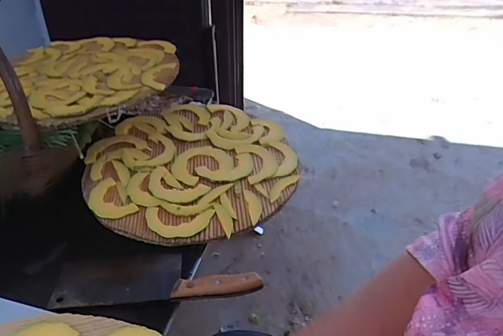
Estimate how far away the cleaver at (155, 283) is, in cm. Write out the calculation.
Edge pixels: (53, 290), (261, 278)
Actual size ~ 32.2 cm
Size in the image = sqrt((261 - 53)**2 + (290 - 278)**2) = 208 px
Focal length ~ 400 px
Distance from the camera = focal length * actual size / size in the image = 400 * 32.2 / 208 = 61.9 cm
